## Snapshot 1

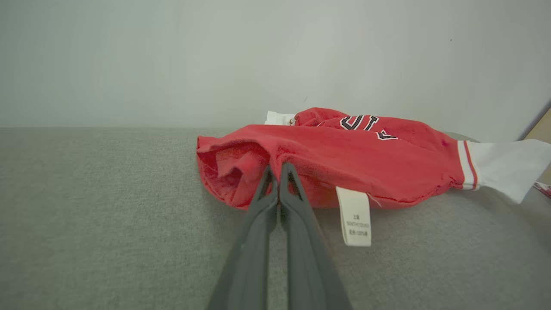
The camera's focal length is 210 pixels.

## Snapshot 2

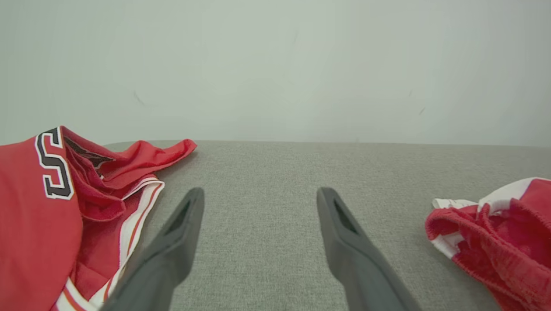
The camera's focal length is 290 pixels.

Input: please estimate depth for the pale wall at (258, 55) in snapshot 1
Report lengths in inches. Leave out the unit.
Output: 15.5
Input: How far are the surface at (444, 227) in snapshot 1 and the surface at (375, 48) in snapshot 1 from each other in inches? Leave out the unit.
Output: 16.7
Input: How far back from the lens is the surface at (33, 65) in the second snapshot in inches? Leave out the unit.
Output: 19.7
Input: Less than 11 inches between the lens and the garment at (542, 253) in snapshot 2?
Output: Yes
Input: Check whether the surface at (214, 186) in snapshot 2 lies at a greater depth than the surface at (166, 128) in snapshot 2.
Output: No
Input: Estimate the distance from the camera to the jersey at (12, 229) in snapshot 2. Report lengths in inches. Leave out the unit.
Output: 7.3
